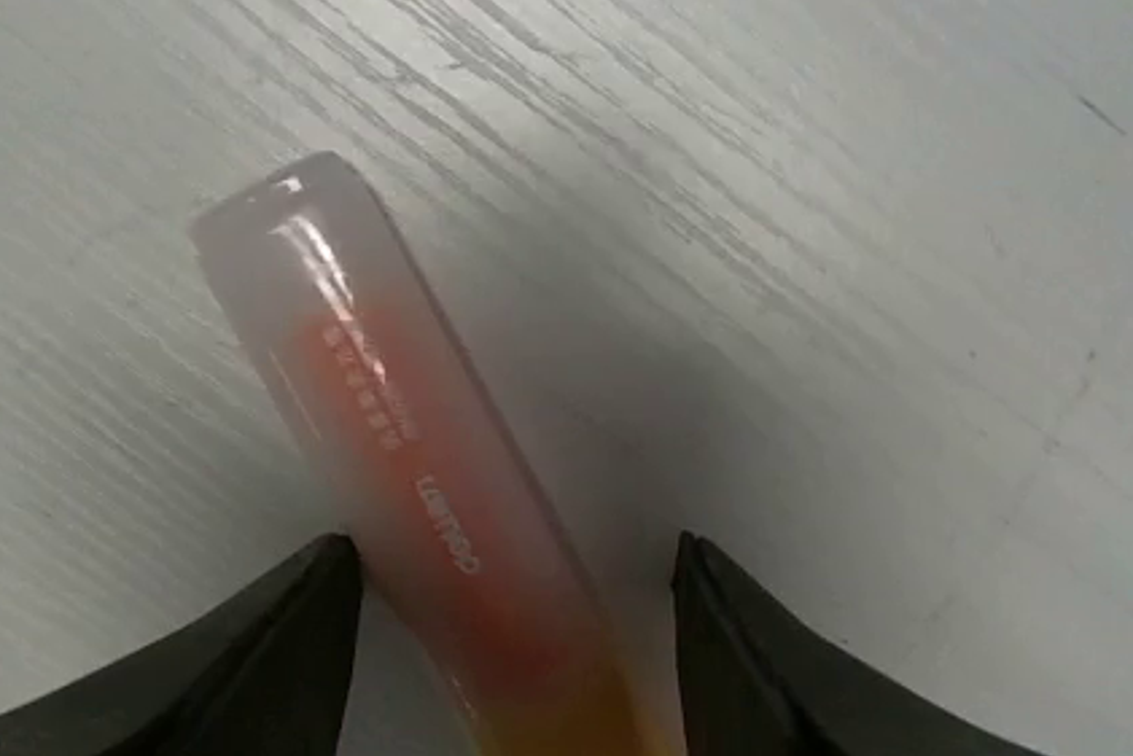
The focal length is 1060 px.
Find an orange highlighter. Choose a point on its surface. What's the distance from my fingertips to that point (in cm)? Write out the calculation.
Where the fingertips would meet: at (513, 561), depth ≈ 14.9 cm
Orange highlighter: at (326, 299), depth ≈ 14.0 cm
Ahead = object depth - fingertip depth = 14.0 - 14.9 = -0.9 cm
Right of the fingertips ≈ -2.4 cm
Down from the fingertips ≈ -3.6 cm
Straight-line distance = √(ahead² + right² + down²) = √((-0.9)² + (-2.4)² + (-3.6)²) = 4.4 cm
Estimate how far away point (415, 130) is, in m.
0.137
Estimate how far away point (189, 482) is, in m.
0.147
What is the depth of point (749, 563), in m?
0.150
